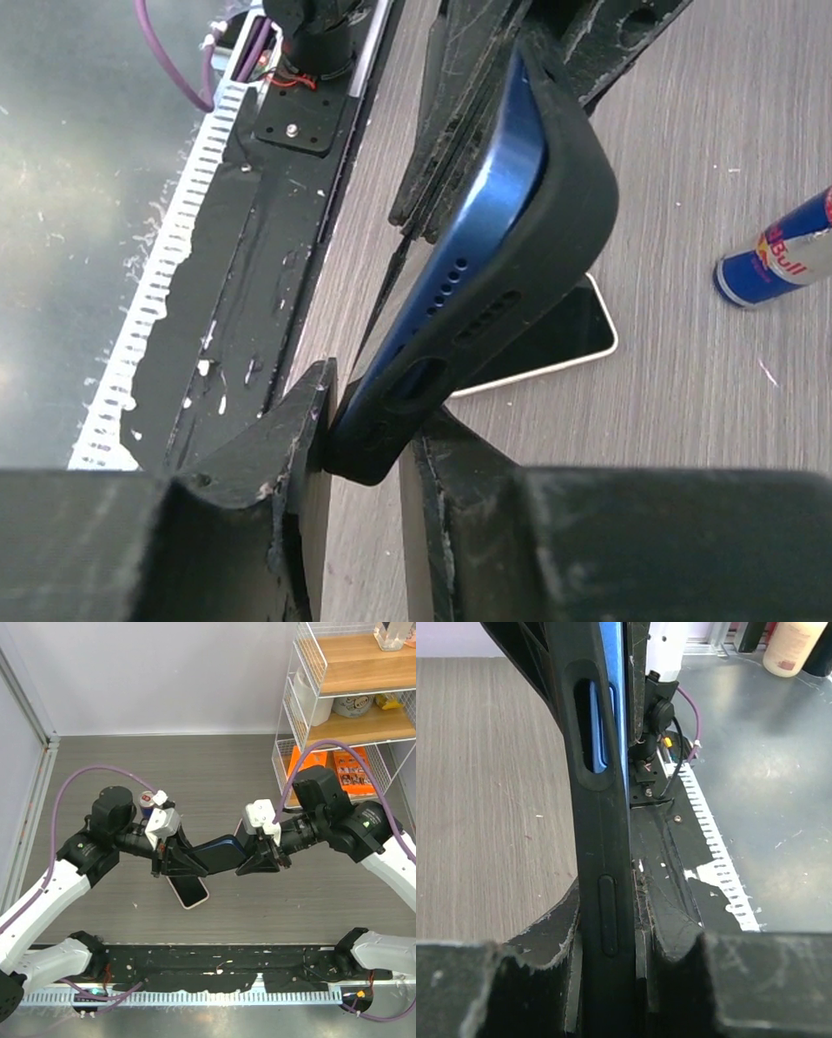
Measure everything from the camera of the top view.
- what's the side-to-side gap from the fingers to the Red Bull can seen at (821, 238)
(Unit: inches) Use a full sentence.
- The off-center distance of the Red Bull can seen at (821, 238) from the gripper centerline is 11.5 inches to the right.
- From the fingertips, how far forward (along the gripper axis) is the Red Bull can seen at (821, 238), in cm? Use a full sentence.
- Along the gripper's pointing direction, the Red Bull can seen at (821, 238) lies ahead of the fingertips by 19.0 centimetres.
